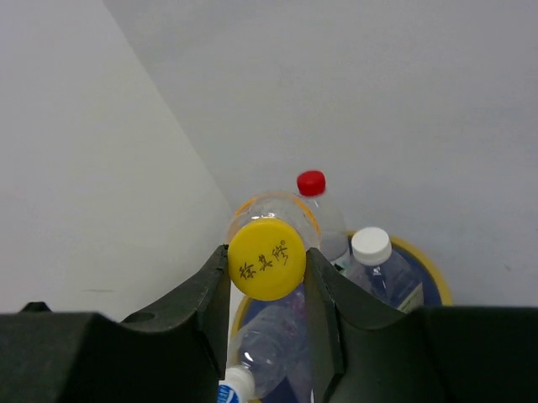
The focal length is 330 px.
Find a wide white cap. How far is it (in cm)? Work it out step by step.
Pixel: (371, 243)
Opposite edges: (351, 246), (391, 246)
Size in the image = 391 − 351 = 40 px
Real size ≈ 4.0 cm
Distance = focal length × real size ÷ size in the image = 330 × 4.0 ÷ 40 = 33.0 cm
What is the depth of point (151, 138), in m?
0.884
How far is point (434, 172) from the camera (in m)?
0.448
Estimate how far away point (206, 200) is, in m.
1.013
